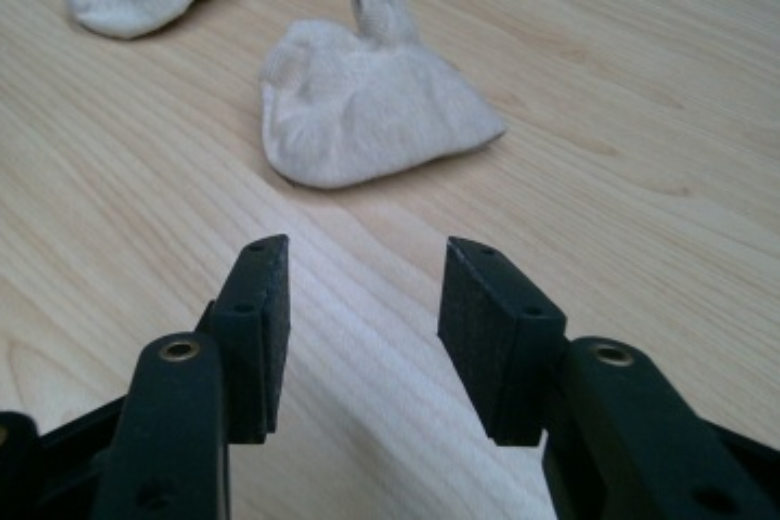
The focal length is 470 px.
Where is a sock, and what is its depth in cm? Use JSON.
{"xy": [371, 109], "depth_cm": 18.5}
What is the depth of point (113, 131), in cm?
19.6
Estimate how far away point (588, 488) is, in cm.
6.1
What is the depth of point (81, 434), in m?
0.063
